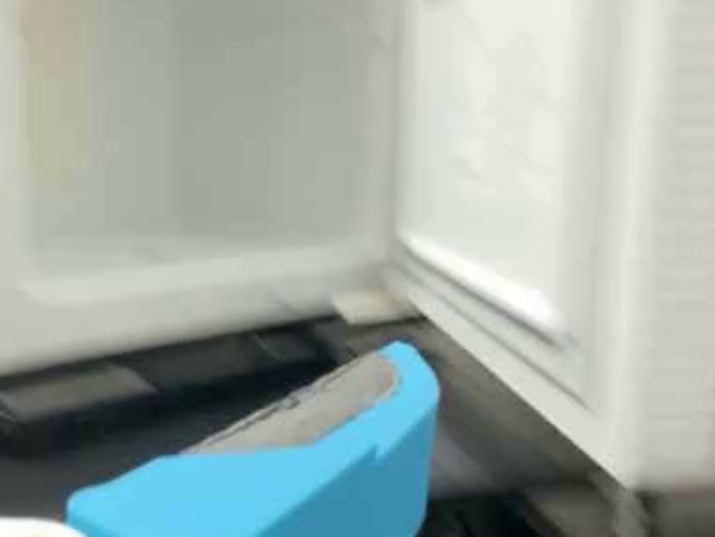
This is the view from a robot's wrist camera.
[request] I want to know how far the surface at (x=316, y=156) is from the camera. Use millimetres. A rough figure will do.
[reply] 623 mm.
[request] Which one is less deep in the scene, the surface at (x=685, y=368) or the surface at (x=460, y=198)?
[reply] The surface at (x=685, y=368), by the look of it.
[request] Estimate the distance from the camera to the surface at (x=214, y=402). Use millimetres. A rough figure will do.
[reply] 454 mm or so.
